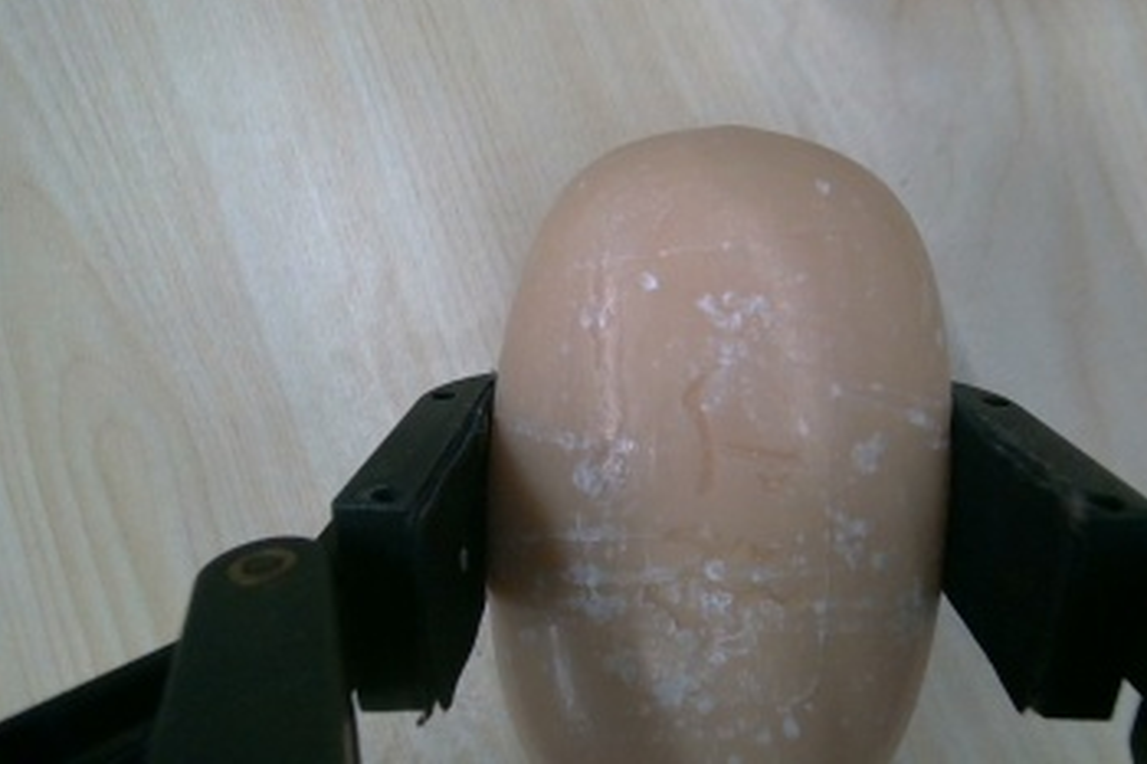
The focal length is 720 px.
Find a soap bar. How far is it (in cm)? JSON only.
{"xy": [719, 460], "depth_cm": 7.1}
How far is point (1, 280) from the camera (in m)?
0.138
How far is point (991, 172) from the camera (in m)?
0.132
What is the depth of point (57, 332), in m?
0.138
